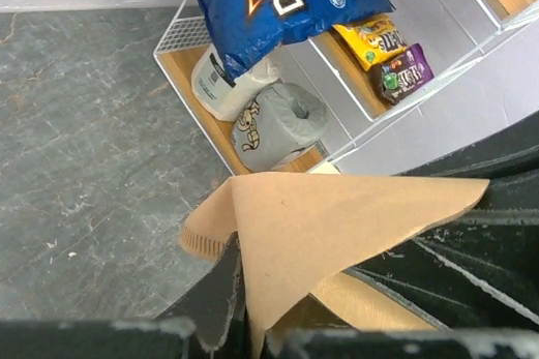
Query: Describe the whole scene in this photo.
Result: A gripper holds a folded piece of brown paper with a crimped edge, which looks like a coffee filter, above a grey floor with a stone-like pattern. Behind it is a white wire rack with wooden shelves, holding rolls in plastic wrapping, a large blue bag and two small snack packets, one yellow and one purple-brown. A large black object fills the right side.
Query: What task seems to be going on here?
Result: Moving a brown paper coffee filter
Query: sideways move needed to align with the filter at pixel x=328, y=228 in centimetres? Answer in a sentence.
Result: The left/right gap between the gripper fingers and the filter at pixel x=328, y=228 measures 2.0 cm to the right.
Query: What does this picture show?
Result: It shows a brown paper coffee filter held in a gripper, near a white wire rack stocked with snack packets and wrapped rolls.
